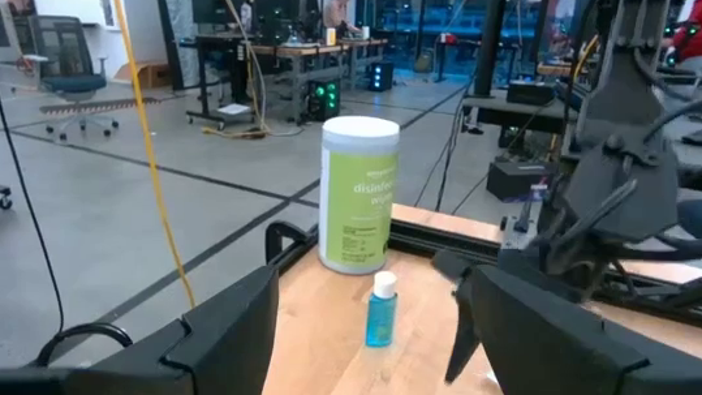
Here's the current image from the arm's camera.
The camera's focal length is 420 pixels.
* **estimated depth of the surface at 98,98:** 4.9 m
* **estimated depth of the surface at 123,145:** 3.8 m
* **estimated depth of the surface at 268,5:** 4.5 m
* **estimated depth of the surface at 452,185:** 3.3 m
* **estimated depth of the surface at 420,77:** 6.1 m
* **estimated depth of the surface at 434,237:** 0.7 m
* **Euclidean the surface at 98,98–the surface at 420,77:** 4.2 m
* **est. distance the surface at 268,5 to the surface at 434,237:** 4.5 m
